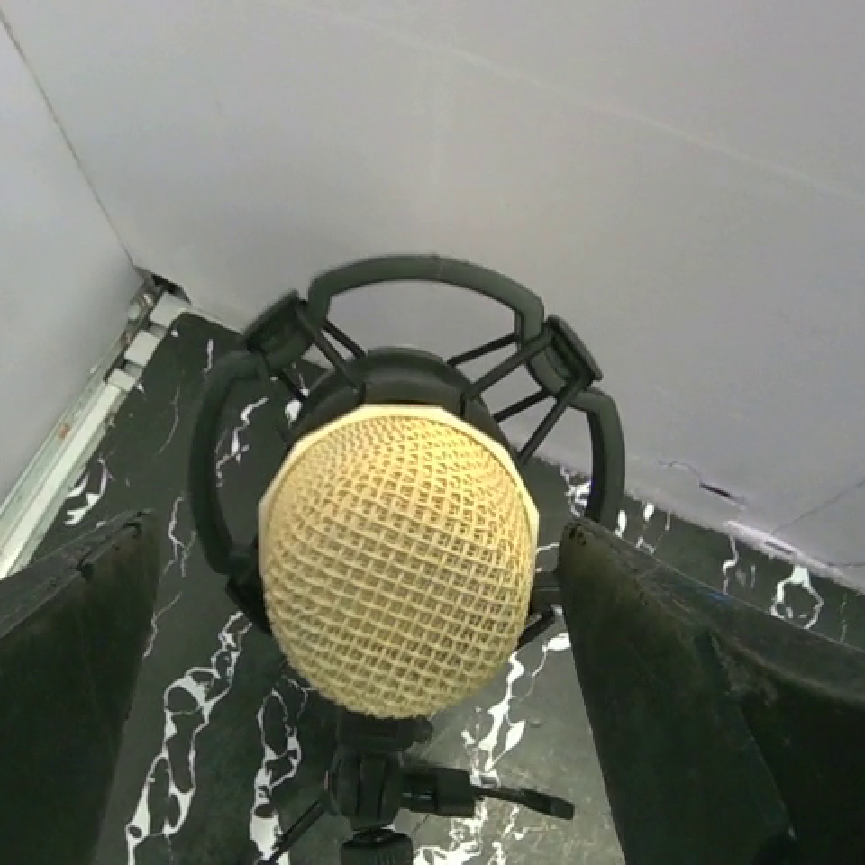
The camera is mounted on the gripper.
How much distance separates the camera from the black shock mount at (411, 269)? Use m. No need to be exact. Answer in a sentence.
The estimated depth of the black shock mount at (411, 269) from the camera is 0.18m.
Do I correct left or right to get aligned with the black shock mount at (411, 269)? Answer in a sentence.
The side of the gripper that the black shock mount at (411, 269) is on is the right.
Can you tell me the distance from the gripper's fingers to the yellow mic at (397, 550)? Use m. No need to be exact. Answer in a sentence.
Measured from the fingertips, the yellow mic at (397, 550) is 0.03m away.
